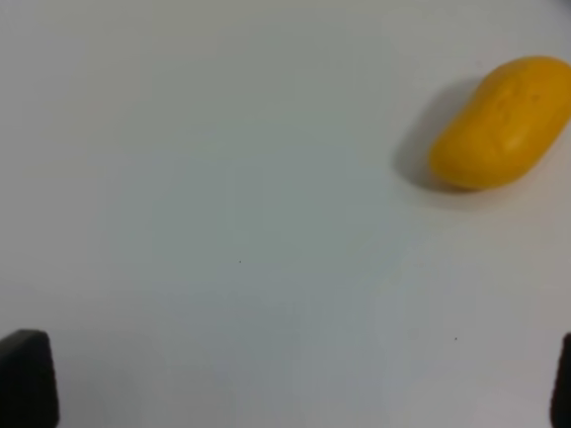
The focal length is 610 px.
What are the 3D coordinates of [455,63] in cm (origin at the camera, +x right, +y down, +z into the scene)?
(12.9, -11.5, 47.2)

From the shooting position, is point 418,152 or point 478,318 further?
point 418,152

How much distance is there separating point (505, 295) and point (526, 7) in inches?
9.64

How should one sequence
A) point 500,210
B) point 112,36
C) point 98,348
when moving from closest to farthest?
point 98,348
point 500,210
point 112,36

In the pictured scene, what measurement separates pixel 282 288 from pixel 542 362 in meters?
0.163

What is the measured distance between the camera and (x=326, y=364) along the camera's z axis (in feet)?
1.205

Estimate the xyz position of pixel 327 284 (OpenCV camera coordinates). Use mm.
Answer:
(27, 46, 394)

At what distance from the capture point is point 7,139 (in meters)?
0.444

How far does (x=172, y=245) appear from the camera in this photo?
405 mm

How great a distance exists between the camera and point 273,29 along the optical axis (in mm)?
488

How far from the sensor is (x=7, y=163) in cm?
43.4

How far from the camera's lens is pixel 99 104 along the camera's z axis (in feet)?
1.505

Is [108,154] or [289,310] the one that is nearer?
[289,310]

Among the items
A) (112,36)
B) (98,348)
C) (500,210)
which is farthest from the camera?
(112,36)

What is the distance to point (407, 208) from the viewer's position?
0.422 metres

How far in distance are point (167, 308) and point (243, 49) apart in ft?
0.706

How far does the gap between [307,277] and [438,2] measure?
0.259 meters

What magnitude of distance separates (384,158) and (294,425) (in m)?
0.195

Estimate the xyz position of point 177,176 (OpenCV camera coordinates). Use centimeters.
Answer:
(-7.6, -2.6, 43.1)

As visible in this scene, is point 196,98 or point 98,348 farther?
point 196,98

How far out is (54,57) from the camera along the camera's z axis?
0.479 metres

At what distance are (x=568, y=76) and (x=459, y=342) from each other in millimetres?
188

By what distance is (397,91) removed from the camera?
0.462m
